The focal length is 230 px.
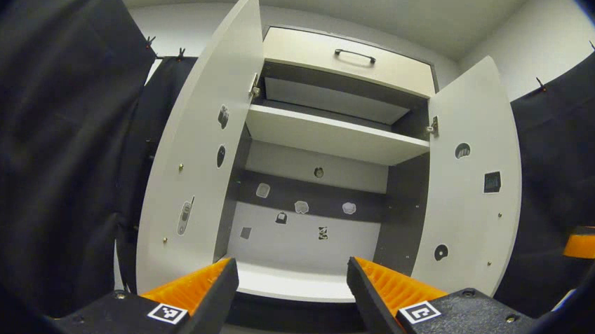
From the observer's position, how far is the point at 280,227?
253 millimetres

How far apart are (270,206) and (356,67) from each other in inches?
7.57

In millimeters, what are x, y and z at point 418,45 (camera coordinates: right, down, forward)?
(361, -399, 497)

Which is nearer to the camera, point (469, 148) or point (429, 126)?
point (469, 148)

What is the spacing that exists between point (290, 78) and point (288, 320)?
30.8 centimetres

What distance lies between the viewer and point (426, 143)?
17.9 centimetres

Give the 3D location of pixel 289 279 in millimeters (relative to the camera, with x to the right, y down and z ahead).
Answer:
(-8, 136, 211)

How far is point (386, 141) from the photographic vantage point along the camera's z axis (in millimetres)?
185

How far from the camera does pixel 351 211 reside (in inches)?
10.45

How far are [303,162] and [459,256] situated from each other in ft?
0.660

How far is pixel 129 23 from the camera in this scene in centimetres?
20.6

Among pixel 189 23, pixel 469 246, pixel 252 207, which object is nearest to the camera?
pixel 469 246

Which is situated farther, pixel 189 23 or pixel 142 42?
pixel 189 23

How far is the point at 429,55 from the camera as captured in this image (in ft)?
1.639

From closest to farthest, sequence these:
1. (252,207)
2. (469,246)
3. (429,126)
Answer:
1. (469,246)
2. (429,126)
3. (252,207)

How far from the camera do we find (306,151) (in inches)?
10.54

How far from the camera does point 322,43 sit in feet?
0.621

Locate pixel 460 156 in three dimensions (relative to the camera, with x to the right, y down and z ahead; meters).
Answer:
(0.120, -0.006, 0.134)

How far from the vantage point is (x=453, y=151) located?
5.64 inches

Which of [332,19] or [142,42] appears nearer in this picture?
[142,42]

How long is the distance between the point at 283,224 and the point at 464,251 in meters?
0.193

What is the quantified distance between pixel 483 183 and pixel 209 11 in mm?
742

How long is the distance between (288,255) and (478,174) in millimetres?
218
